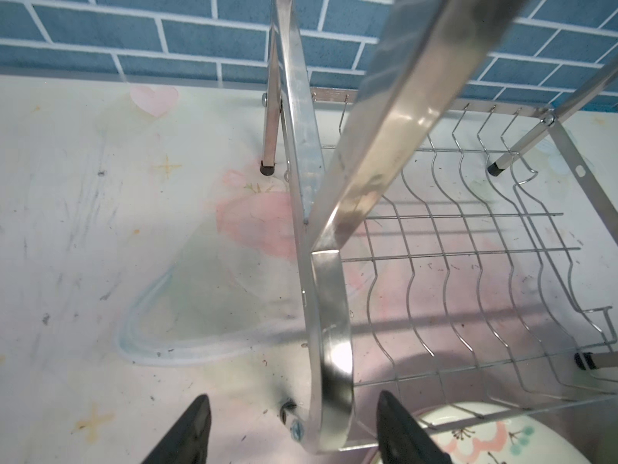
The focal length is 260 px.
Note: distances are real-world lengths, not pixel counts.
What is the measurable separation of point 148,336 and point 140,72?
320mm

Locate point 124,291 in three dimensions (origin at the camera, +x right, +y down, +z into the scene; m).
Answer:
(-0.158, 0.047, 0.209)

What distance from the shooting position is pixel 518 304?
11.46 inches

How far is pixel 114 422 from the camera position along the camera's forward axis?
0.553 ft

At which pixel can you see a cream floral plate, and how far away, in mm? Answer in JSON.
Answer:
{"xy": [492, 434], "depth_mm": 188}

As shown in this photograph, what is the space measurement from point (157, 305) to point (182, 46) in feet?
0.966

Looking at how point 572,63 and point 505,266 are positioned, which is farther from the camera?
point 572,63

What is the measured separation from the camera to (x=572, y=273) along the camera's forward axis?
1.080ft

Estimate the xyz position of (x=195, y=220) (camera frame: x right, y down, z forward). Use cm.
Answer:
(-11.4, -0.9, 25.2)

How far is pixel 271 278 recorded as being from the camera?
0.243 meters

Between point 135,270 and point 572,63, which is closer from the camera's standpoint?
point 135,270

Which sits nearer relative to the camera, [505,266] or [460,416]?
[460,416]

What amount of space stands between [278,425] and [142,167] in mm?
263

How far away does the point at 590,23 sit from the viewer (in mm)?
409

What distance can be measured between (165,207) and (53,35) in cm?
23.6

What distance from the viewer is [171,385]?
18.7 centimetres

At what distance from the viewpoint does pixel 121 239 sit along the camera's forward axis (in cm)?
22.8

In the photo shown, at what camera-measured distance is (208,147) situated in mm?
295
